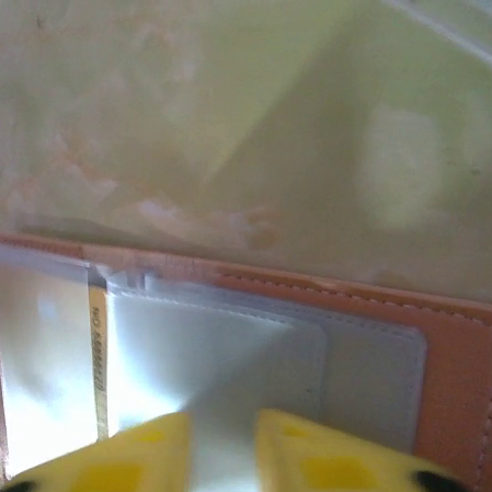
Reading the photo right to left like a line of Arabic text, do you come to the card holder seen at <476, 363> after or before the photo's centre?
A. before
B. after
A.
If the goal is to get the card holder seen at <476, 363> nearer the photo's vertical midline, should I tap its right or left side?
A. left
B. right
B.
